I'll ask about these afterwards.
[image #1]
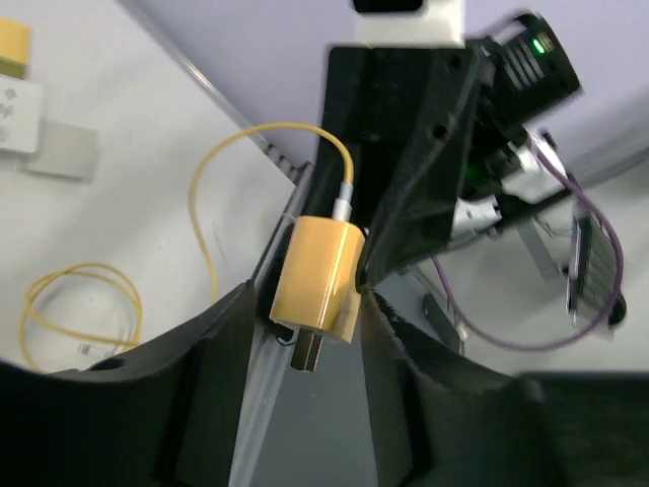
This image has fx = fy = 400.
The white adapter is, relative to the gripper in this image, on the left.
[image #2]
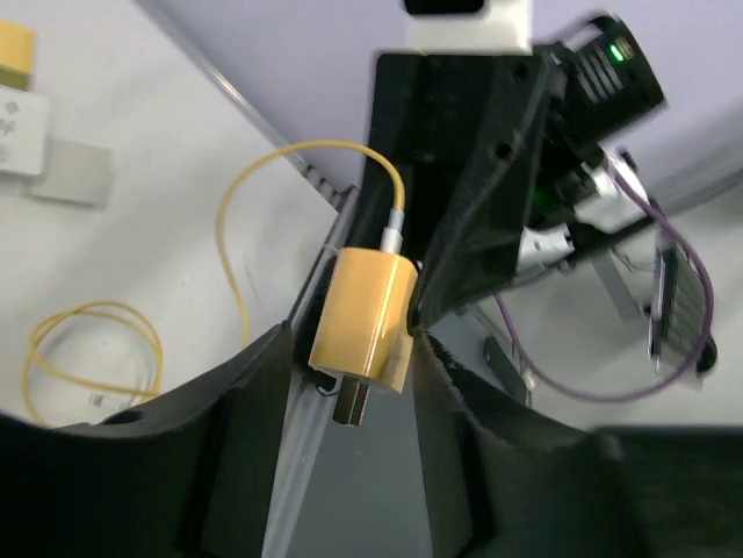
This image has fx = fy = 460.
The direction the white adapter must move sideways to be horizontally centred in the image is right.
